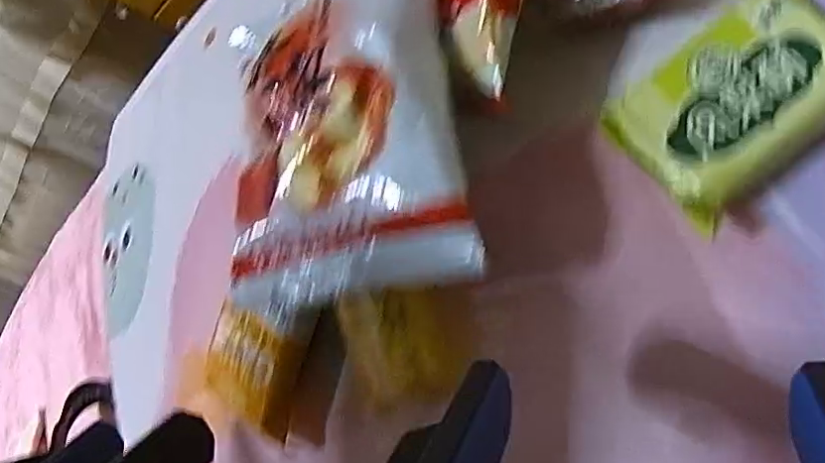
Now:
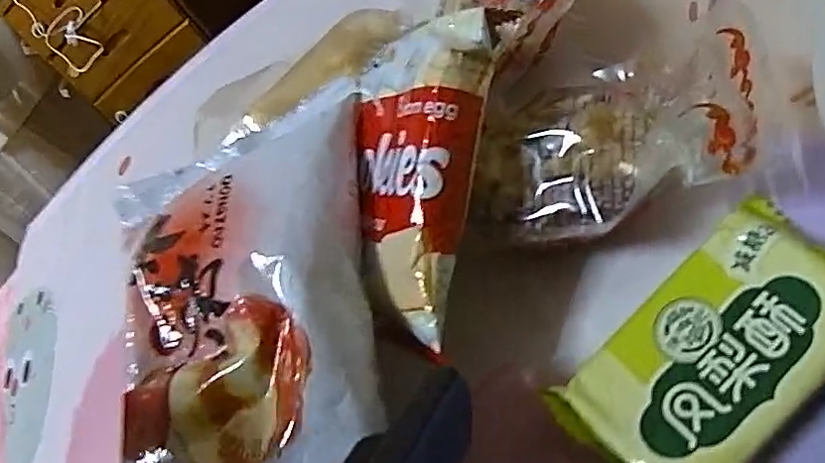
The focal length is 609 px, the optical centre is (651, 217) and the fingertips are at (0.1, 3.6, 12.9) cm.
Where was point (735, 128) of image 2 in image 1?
out of view
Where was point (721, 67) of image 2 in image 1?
out of view
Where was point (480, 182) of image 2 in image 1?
out of view
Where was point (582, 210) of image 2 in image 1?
out of view
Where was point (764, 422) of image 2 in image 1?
[770, 149]
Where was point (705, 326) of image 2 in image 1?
[722, 60]
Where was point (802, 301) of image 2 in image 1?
[807, 51]
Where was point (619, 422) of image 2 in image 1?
[653, 134]
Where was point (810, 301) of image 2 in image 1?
[813, 52]
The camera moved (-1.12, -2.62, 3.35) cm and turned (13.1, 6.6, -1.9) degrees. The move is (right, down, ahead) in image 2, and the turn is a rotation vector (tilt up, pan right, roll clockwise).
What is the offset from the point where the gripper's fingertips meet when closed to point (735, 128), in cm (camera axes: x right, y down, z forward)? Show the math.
Same point in image 1: out of view, so can't triangulate
Depth ≈ 12.6 cm
Right of the camera = (x - centre x) * depth / focal length = (735 - 651) * 12.6 / 609 = 1.7 cm
Down from the camera = (y - centre y) * depth / focal length = (128 - 217) * 12.6 / 609 = -1.8 cm
Offset = (right, down, depth) - fingertips = (1.7, -1.8, 12.6) - (0.1, 3.6, 12.9) = (1.6, -5.4, -0.3) cm
Is that point where the fingertips would close? no
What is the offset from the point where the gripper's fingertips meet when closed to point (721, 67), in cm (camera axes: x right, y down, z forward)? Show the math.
Same point in image 1: out of view, so can't triangulate
Depth ≈ 13.8 cm
Right of the camera = (x - centre x) * depth / focal length = (721 - 651) * 13.8 / 609 = 1.6 cm
Down from the camera = (y - centre y) * depth / focal length = (67 - 217) * 13.8 / 609 = -3.4 cm
Offset = (right, down, depth) - fingertips = (1.6, -3.4, 13.8) - (0.1, 3.6, 12.9) = (1.5, -7.0, 0.9) cm
Is that point where the fingertips would close? no
